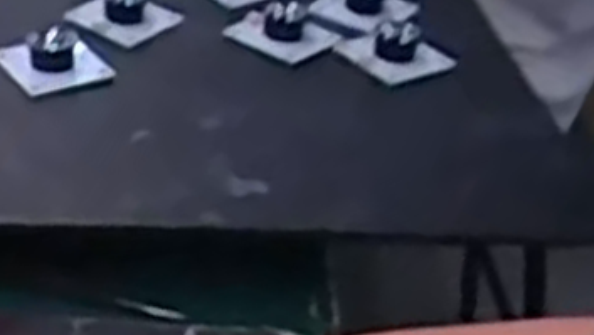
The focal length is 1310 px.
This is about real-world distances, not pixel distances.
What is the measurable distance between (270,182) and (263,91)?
84 millimetres

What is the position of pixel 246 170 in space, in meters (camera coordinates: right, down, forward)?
(-0.021, 0.001, 0.539)

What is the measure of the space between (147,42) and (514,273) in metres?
0.217

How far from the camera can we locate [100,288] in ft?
1.638

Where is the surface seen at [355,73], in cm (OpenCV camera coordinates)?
(2.9, -4.6, 64.7)

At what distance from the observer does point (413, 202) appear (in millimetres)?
529

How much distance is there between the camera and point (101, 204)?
0.510 m

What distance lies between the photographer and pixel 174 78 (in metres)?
0.608

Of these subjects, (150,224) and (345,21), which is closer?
(150,224)

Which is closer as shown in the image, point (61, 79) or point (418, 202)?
point (418, 202)

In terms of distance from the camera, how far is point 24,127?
0.561 metres

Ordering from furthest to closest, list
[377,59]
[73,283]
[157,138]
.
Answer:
[377,59] > [157,138] > [73,283]

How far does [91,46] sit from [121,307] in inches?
6.45

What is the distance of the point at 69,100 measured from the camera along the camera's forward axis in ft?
1.917

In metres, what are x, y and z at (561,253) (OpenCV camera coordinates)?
(0.105, 0.034, 0.531)

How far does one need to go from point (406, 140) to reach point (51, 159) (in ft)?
0.503

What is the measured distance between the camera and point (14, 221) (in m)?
0.492

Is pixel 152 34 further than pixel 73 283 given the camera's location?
Yes

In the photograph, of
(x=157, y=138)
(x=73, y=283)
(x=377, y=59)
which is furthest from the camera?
(x=377, y=59)

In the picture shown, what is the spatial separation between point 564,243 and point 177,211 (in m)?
0.153

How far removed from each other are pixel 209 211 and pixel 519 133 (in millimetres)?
152

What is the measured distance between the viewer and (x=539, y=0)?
1146mm

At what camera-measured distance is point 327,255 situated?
20.53 inches
